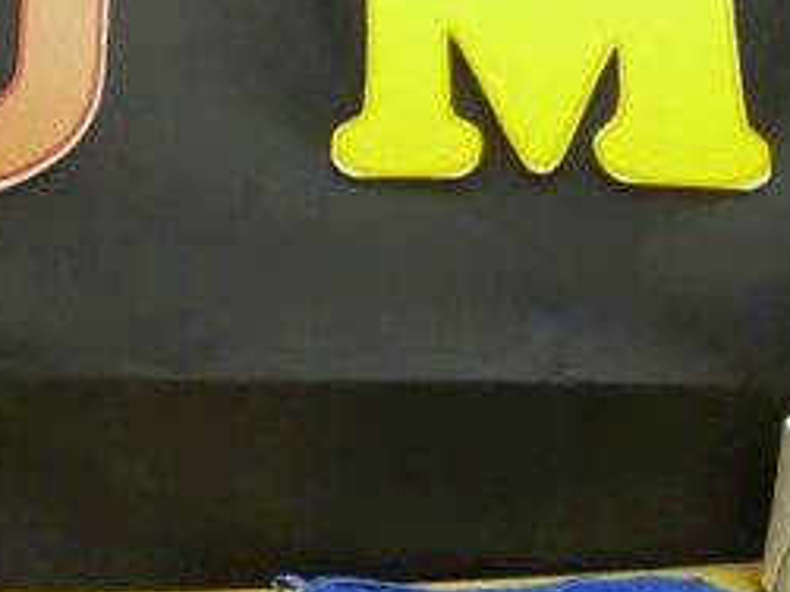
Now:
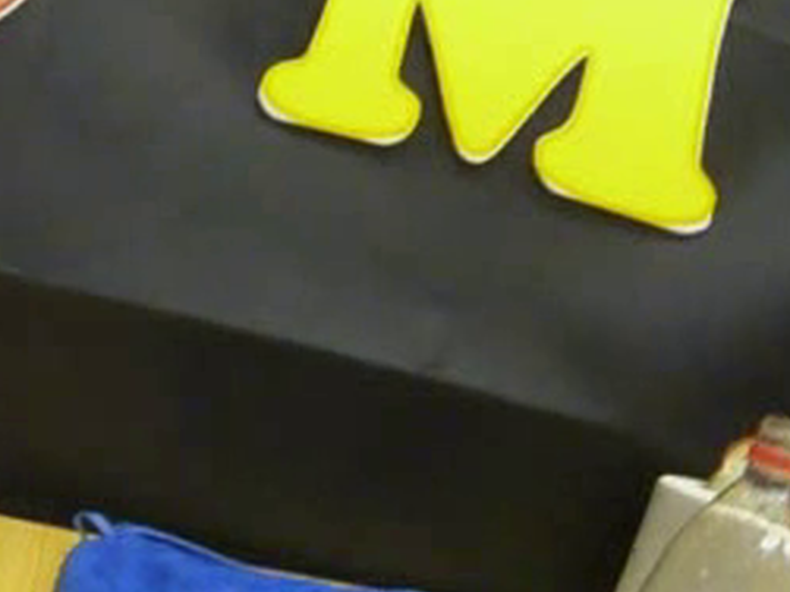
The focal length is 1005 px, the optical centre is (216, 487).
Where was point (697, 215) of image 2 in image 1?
[757, 170]
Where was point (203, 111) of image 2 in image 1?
[288, 185]
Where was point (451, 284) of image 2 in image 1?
[554, 291]
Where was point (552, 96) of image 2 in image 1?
[596, 91]
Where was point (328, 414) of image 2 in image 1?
[477, 436]
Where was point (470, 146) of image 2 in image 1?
[536, 158]
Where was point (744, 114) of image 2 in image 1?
[773, 63]
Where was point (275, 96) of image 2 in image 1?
[347, 155]
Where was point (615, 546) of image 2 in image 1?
[759, 492]
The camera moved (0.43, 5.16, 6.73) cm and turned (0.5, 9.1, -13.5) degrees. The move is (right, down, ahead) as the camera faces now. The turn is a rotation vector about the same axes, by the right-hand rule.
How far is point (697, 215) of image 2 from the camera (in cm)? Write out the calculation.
Match in image 1: (757, 170)
Lens distortion: too large to triangulate
Estimated depth ≈ 64.8 cm
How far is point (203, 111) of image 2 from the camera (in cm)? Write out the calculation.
Match in image 1: (288, 185)
Lens distortion: too large to triangulate
Estimated depth ≈ 62.3 cm
